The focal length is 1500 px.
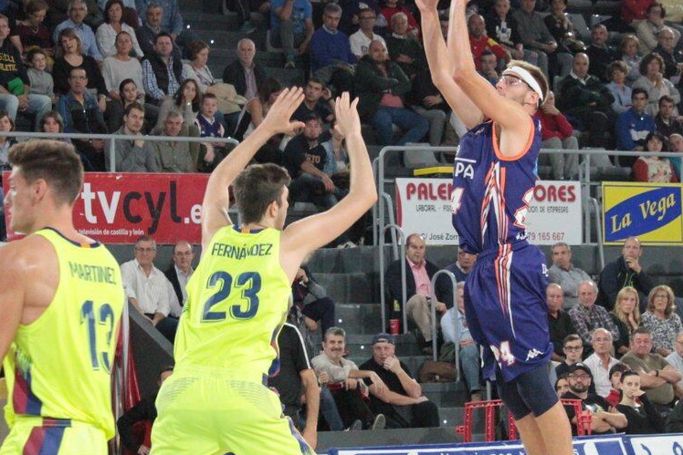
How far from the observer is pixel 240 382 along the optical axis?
683 cm

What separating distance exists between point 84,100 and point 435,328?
4842 millimetres

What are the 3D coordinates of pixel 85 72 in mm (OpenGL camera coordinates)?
(-2986, 1810, -17393)

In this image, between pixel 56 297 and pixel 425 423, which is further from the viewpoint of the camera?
pixel 425 423

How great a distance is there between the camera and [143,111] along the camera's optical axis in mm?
17061

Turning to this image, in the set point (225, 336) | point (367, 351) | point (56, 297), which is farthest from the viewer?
point (367, 351)

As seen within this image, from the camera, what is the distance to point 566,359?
607 inches

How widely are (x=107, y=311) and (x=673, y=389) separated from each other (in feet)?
37.5

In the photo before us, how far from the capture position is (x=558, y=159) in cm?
1921

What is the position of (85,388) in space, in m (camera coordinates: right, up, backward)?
(-0.94, -0.59, -5.44)

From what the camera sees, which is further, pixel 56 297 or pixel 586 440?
pixel 586 440

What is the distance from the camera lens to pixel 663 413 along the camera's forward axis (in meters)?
15.8

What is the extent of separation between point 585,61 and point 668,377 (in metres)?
7.02

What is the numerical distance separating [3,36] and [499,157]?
34.5 ft

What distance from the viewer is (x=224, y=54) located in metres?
21.0

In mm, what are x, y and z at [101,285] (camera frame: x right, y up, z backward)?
(-892, -217, -5548)

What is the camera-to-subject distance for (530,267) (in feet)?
25.8

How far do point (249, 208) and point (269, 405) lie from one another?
3.10 feet

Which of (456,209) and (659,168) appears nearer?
(456,209)

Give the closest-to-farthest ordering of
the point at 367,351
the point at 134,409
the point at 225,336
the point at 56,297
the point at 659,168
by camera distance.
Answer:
the point at 56,297 → the point at 225,336 → the point at 134,409 → the point at 367,351 → the point at 659,168

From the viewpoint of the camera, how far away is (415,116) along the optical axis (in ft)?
64.6

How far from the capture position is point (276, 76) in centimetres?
2039

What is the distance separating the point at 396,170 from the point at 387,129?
25.4 inches
